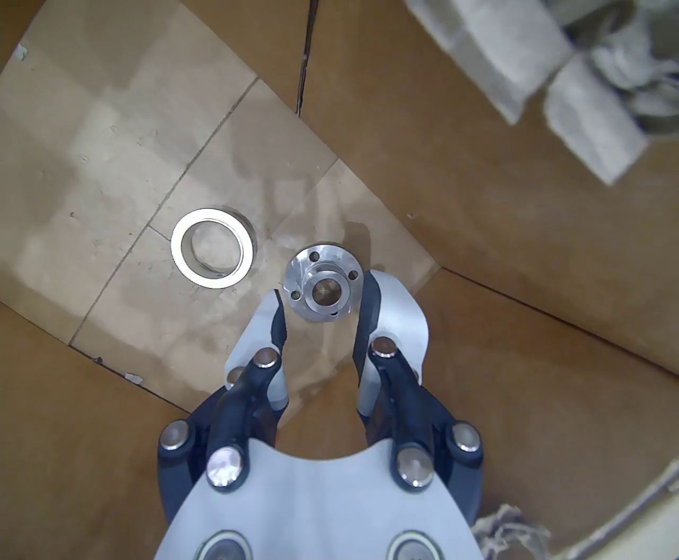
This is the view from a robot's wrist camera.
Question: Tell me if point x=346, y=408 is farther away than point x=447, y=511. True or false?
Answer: True

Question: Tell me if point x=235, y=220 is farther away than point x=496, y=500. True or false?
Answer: True

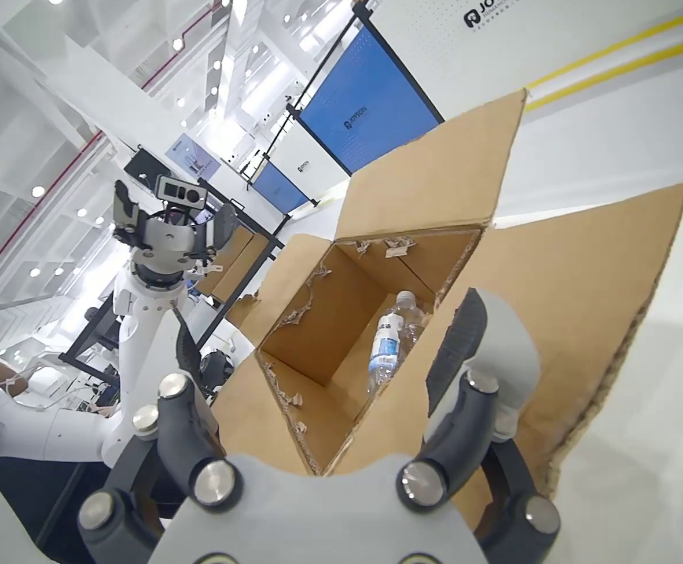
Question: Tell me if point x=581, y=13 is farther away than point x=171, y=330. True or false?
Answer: True

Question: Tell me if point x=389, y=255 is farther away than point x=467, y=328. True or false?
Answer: True

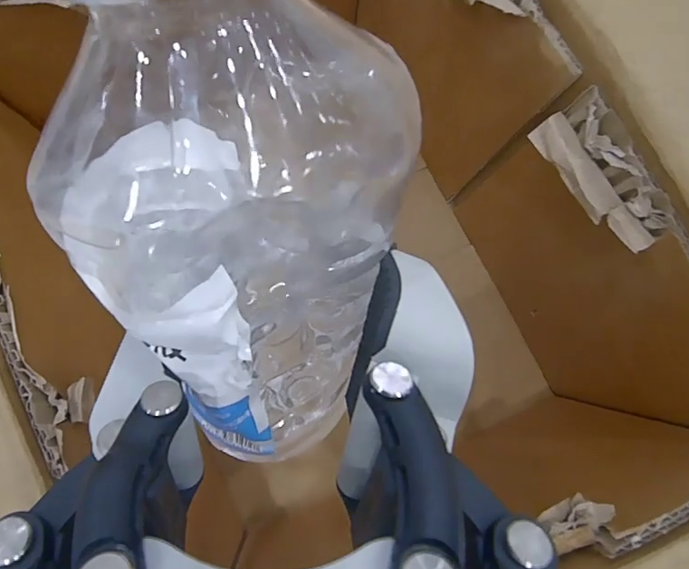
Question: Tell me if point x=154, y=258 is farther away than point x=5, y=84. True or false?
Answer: False

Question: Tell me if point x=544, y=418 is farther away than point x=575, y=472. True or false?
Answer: True

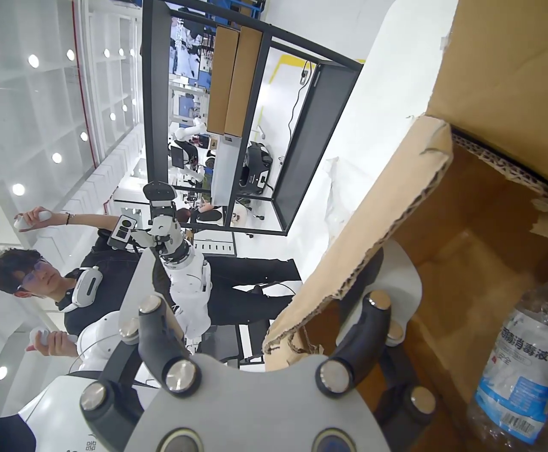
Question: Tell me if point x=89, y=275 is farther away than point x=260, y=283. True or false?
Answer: False

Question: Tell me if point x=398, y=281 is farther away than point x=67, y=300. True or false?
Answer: False

